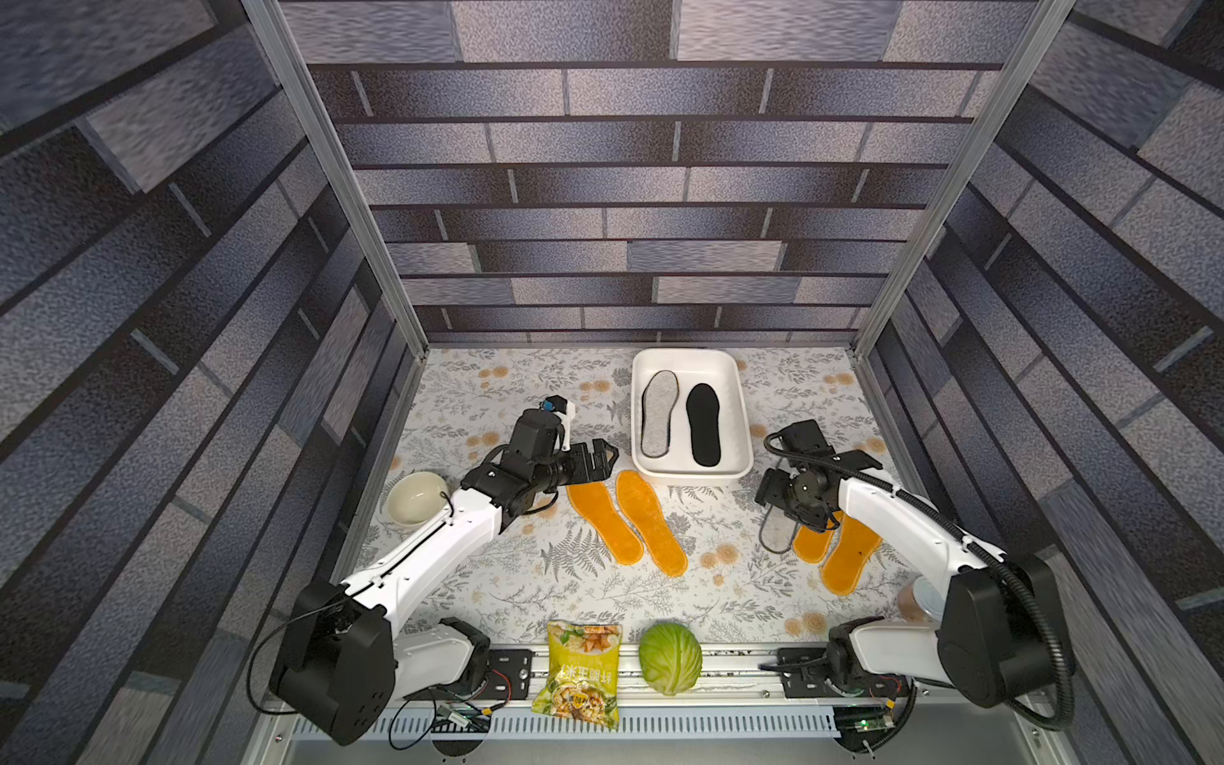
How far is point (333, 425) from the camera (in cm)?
90.4
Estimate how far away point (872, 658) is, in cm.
62.2
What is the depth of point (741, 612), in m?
0.820
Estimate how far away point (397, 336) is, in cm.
118.2
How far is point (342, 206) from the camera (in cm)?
92.8
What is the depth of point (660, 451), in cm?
100.7
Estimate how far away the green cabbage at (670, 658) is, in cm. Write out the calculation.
Actual size ≈ 10.0 cm
Edges: (637, 658), (702, 658)
Size in pixels = 702 - 637 = 65 px
Focal length ≈ 460 px
Depth = focal length × actual size / size in pixels = 460 × 10.0 / 65 = 70.8 cm
